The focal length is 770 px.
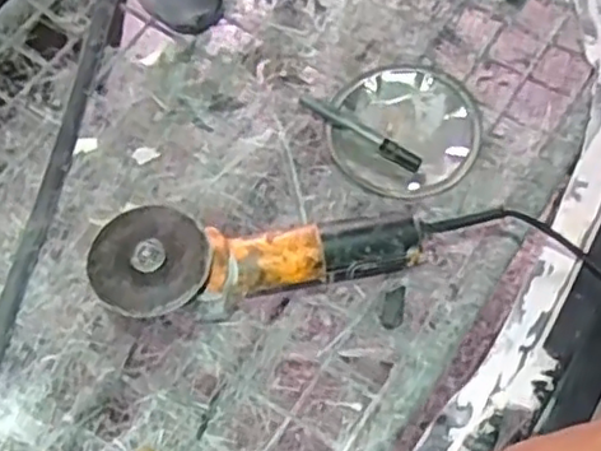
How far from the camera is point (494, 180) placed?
2.499 ft

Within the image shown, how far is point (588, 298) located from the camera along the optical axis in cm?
64.6

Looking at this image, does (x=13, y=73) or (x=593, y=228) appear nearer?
(x=593, y=228)

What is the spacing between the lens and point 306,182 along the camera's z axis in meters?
0.78

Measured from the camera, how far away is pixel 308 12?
2.835 ft

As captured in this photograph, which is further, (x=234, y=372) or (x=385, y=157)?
(x=385, y=157)

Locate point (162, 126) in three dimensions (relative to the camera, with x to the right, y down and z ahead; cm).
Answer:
(-14.4, -10.3, 80.7)

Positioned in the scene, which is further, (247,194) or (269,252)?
(247,194)

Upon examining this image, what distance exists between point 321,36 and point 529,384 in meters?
0.43

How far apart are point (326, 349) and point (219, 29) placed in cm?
38.5

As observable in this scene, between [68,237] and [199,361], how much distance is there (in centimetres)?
18.3

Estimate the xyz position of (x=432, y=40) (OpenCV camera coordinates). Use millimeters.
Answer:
(144, -203, 855)

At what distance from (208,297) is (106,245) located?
3.82 inches

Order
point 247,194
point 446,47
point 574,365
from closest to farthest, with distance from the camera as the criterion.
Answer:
point 574,365 → point 247,194 → point 446,47

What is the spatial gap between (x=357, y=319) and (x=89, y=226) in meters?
0.28

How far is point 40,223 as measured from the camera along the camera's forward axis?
2.473 ft

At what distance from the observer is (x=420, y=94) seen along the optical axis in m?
0.80

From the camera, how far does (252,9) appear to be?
874 millimetres

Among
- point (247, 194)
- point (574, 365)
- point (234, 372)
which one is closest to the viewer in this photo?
point (574, 365)

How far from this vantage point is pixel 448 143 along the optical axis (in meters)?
0.78

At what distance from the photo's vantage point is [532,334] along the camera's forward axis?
637 mm

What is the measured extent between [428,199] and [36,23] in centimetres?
48.0

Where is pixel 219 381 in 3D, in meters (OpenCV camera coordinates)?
(-0.072, 0.140, 0.684)
